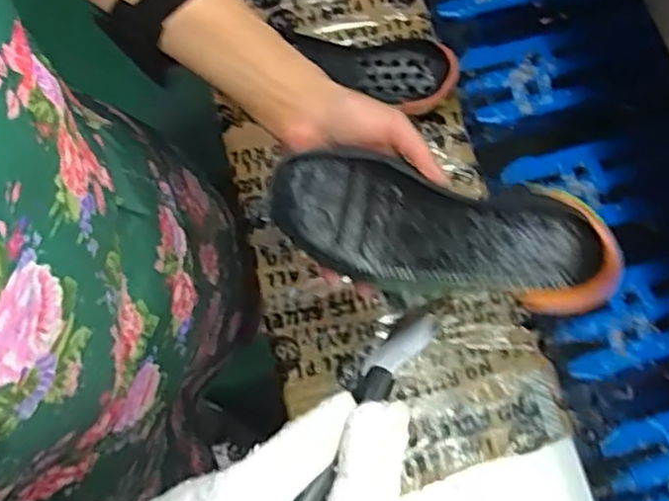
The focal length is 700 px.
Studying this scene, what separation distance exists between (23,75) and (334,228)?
28.1 cm

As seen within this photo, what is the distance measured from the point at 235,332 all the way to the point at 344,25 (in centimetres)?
35.4

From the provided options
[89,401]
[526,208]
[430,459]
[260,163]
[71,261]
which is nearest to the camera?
[71,261]

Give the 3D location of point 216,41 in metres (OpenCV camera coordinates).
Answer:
(-0.079, -0.140, 0.467)

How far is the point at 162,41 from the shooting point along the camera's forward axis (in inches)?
18.44

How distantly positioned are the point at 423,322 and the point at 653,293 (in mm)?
441

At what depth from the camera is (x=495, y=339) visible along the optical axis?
64.9 centimetres

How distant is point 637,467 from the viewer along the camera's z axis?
646mm

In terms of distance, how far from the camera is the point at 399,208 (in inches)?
19.96

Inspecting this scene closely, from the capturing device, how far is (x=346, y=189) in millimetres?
508

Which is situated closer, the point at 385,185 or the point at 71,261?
the point at 71,261

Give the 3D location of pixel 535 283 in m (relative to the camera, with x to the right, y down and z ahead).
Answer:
(0.145, 0.023, 0.501)

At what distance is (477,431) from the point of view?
2.062 feet

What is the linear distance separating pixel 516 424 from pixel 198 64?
16.05 inches

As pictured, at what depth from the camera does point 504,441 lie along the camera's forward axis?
62.5 cm

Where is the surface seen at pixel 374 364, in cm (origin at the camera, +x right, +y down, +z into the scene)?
(2.0, 5.5, 34.8)

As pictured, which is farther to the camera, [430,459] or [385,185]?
[430,459]

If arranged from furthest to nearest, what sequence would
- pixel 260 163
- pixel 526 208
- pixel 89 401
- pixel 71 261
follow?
pixel 260 163 > pixel 526 208 > pixel 89 401 > pixel 71 261

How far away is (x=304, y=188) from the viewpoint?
0.494 metres

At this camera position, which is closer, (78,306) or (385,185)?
(78,306)

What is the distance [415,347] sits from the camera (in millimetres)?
345

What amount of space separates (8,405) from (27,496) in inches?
7.30

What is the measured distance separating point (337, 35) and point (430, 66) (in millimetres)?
112
